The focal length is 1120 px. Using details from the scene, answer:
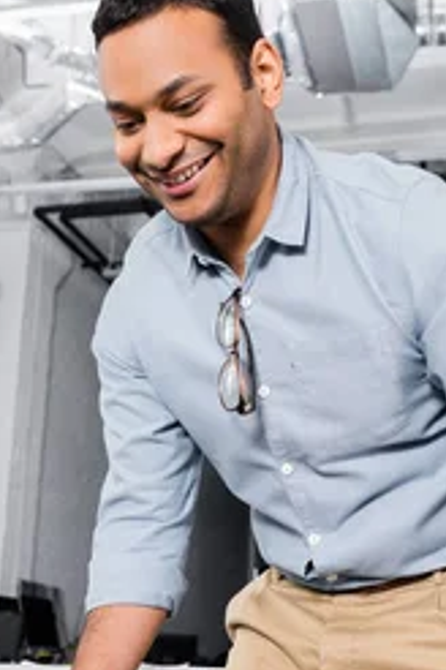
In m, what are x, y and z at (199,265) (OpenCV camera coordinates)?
(-0.03, -0.10, 1.63)

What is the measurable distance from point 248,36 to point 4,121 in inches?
191

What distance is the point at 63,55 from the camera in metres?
5.15

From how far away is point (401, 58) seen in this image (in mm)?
4629

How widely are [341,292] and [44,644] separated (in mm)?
4302

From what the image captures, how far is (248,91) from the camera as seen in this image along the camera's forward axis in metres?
1.49

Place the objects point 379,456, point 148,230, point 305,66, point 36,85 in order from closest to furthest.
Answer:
point 379,456 < point 148,230 < point 305,66 < point 36,85

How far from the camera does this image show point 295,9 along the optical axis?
14.1ft

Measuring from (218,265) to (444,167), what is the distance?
5191 mm

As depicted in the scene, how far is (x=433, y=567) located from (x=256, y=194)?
0.56 metres

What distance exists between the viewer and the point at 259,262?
155 centimetres

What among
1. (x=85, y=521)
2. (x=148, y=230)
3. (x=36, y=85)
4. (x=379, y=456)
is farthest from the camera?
(x=85, y=521)

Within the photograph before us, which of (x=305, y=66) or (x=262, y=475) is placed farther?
(x=305, y=66)

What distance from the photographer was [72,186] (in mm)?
6781

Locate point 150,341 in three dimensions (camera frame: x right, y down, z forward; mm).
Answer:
(-105, 12, 1641)

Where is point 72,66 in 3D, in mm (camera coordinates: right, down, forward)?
(-678, -1199, 5207)

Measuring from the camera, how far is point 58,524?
7289mm

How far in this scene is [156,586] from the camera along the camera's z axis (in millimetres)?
1605

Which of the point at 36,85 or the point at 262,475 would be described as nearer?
the point at 262,475

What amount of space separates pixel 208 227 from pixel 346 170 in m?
0.21

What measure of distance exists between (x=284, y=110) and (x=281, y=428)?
541cm

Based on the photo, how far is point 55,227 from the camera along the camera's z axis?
7331 millimetres

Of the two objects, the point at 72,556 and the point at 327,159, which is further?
the point at 72,556
